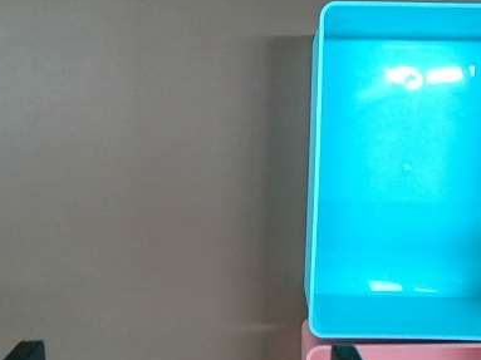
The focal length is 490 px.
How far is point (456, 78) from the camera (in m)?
0.55
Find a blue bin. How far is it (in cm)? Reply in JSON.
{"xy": [442, 121], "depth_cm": 55.5}
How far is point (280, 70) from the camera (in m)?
0.55
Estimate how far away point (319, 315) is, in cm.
51.2
